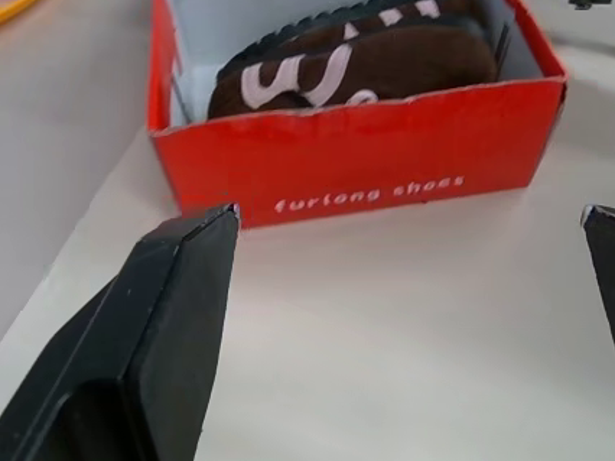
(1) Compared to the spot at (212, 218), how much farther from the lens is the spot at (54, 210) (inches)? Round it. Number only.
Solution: 9
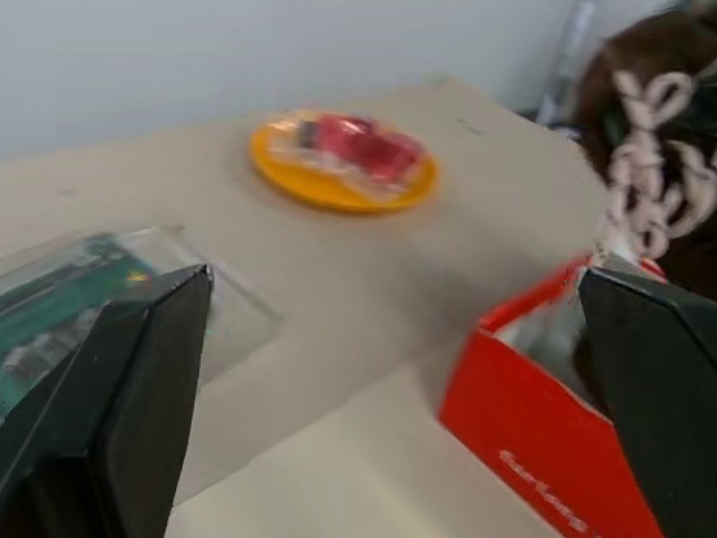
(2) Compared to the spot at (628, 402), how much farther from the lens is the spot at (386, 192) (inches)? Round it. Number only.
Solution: 20
